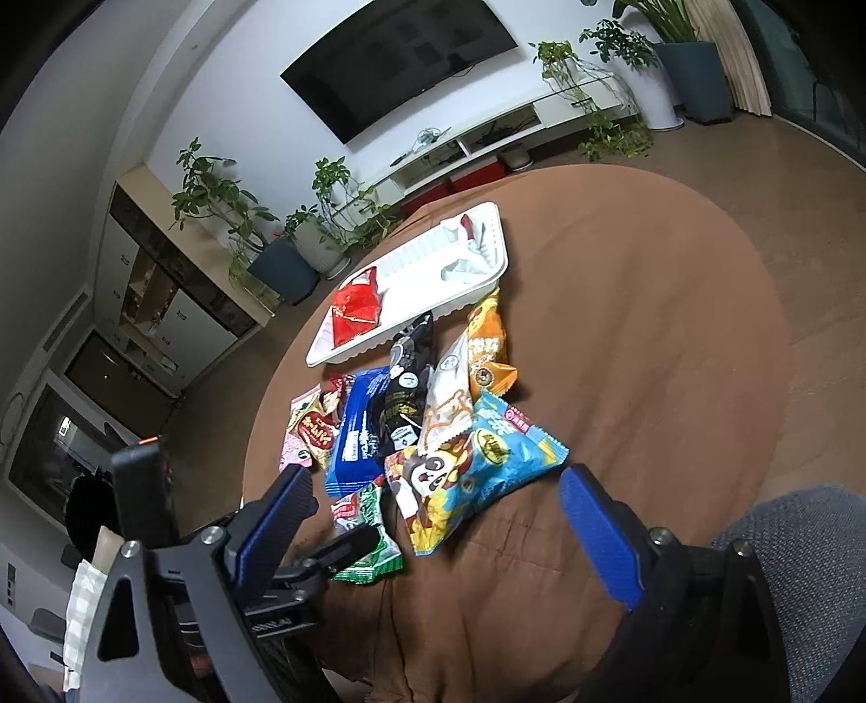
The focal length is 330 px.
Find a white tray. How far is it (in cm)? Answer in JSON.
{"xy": [410, 282], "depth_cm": 42.7}
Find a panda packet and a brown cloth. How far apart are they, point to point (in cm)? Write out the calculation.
Panda packet: pixel (440, 489), depth ≈ 16.9 cm
Brown cloth: pixel (642, 311), depth ≈ 19.8 cm
Offset across the image ≈ 17.8 cm
Depth offset = 19.8 - 16.9 = 2.9 cm
Total distance = √(offset across the image² + depth offset²) = √(17.8² + 2.9²) = 18.0 cm
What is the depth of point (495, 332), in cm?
25.4
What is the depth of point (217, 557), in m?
0.061
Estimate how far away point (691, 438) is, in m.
0.134
